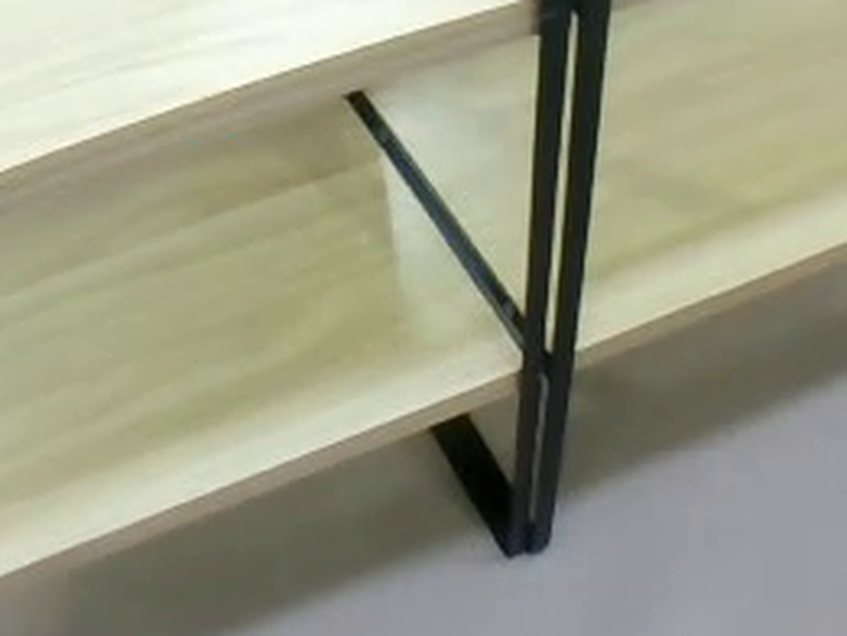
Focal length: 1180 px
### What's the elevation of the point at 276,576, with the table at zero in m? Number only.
0.000

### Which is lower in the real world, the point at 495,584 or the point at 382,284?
point at 495,584

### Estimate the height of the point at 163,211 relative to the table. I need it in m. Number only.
0.152

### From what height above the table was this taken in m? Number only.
0.548

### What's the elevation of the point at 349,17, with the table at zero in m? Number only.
0.339

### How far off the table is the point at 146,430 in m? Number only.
0.158

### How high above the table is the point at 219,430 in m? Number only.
0.158

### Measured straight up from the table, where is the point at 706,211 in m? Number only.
0.159

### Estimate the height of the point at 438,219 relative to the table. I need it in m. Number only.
0.156

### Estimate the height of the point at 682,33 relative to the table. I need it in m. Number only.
0.157

